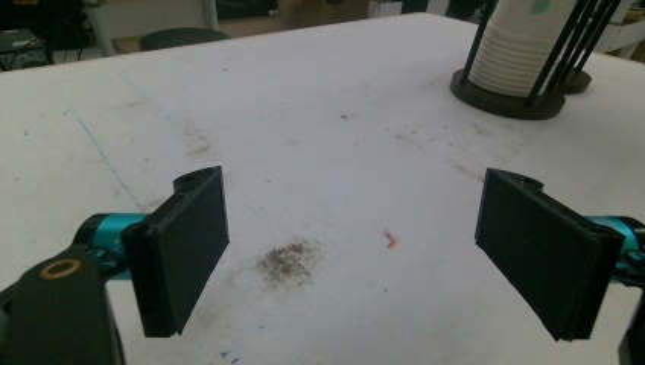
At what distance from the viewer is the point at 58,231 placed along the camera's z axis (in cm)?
16.1

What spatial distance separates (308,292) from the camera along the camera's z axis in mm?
144

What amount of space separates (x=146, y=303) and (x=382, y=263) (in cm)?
11.3

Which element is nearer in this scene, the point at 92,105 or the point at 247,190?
the point at 247,190

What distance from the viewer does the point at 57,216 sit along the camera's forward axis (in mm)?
170

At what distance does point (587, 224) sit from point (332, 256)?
0.109 metres

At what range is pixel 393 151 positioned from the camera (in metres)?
0.242

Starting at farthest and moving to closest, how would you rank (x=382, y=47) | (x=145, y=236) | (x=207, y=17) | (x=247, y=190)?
(x=207, y=17), (x=382, y=47), (x=247, y=190), (x=145, y=236)

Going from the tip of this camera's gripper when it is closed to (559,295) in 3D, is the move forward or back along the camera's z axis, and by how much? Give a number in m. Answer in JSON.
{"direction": "back", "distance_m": 0.042}

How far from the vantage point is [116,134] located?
23.6 centimetres

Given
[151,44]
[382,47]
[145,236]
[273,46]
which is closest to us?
[145,236]

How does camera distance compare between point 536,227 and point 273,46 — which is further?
point 273,46

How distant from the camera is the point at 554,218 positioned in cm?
7.3

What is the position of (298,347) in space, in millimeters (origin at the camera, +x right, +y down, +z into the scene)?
(-9, 62, 124)

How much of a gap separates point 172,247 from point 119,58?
0.378 metres

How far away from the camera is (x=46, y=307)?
5.2 cm

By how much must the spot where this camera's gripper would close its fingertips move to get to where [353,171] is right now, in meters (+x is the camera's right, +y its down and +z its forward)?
(0.011, -0.015, 0.105)

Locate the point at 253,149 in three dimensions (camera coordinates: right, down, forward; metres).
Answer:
(-0.049, -0.023, 0.232)

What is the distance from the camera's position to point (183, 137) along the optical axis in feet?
0.781

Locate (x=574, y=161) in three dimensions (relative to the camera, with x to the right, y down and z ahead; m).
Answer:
(0.190, -0.016, 0.247)

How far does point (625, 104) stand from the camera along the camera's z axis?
35.2 centimetres

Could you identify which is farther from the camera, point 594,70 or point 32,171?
point 594,70

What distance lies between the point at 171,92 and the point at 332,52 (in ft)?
0.701

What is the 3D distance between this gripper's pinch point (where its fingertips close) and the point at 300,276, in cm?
5.5

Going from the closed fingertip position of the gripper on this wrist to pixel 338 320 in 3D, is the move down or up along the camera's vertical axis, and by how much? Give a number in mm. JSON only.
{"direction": "down", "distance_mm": 49}

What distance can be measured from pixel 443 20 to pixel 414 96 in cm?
42.5

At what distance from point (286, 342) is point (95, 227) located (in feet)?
0.265
